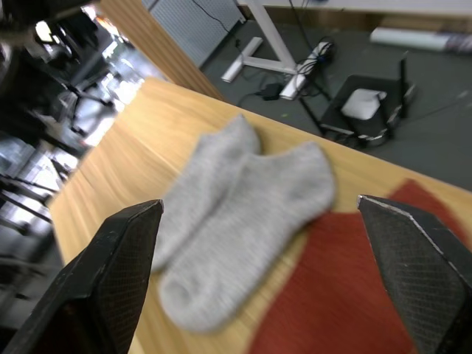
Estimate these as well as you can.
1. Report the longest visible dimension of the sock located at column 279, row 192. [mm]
The estimated length of the sock located at column 279, row 192 is 194 millimeters.
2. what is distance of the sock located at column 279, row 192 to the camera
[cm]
The sock located at column 279, row 192 sits 24.2 centimeters from the camera.
